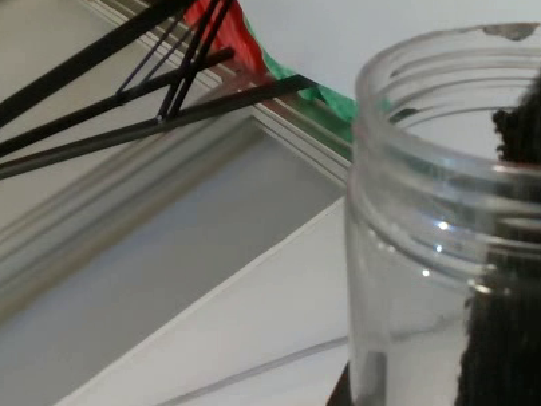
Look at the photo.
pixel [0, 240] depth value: 1.068 metres
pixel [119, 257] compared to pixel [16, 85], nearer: Pixel [119, 257]
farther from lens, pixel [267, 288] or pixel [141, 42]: Pixel [141, 42]
